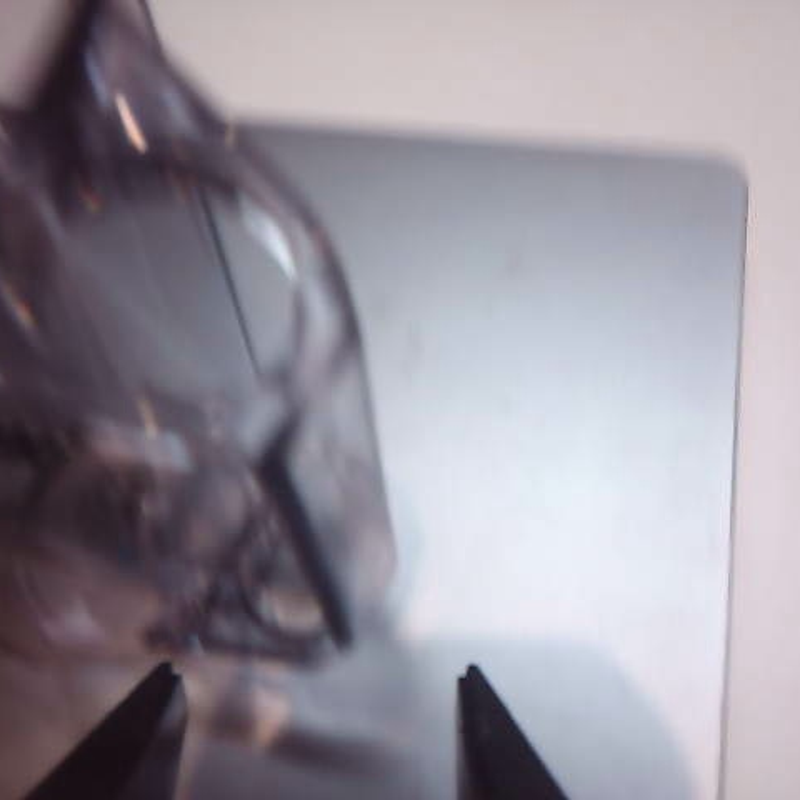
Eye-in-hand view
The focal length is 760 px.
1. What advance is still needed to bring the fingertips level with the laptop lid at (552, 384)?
around 8.3cm
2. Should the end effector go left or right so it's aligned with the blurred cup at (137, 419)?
left
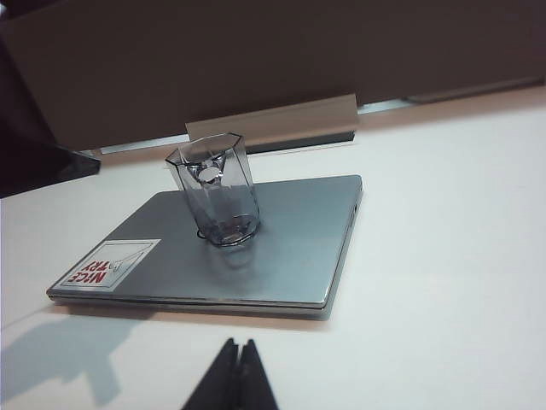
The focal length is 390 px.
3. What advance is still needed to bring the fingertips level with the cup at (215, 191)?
around 26.8cm
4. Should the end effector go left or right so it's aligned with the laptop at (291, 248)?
right
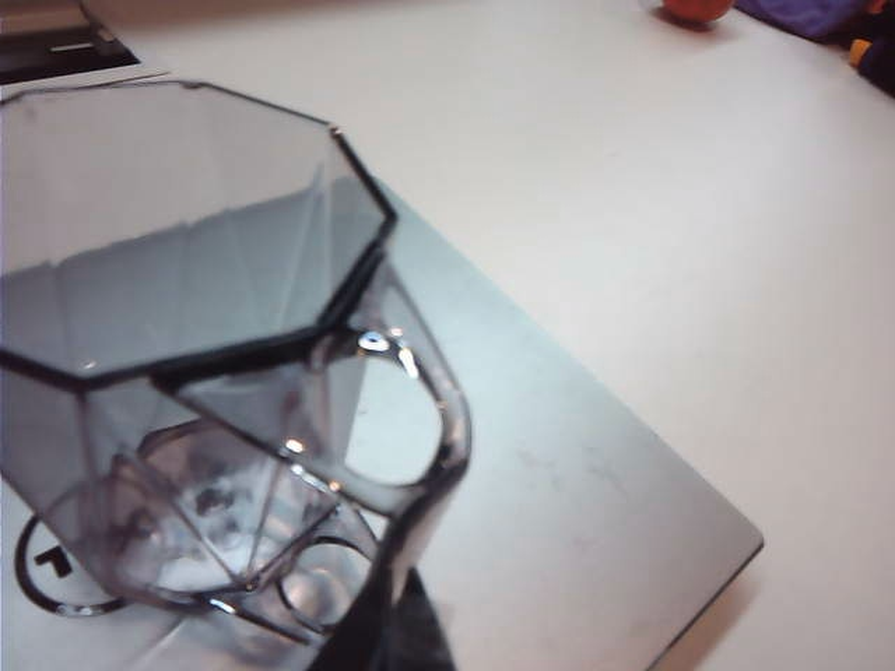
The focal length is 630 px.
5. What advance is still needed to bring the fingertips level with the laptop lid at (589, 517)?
around 8.3cm
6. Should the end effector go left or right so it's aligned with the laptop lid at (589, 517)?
right
